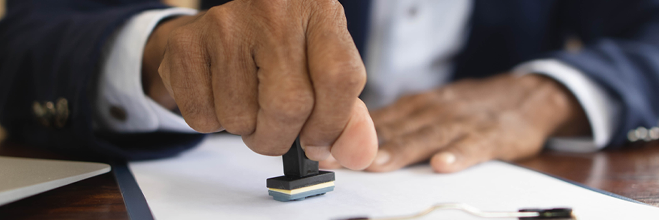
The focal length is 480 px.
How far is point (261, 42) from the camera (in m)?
0.234
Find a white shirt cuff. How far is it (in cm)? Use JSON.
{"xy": [130, 80], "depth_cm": 37.3}
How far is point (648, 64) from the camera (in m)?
0.539
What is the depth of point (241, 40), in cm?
23.9
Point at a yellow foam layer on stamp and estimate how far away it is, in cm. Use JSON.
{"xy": [304, 188], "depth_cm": 25.5}
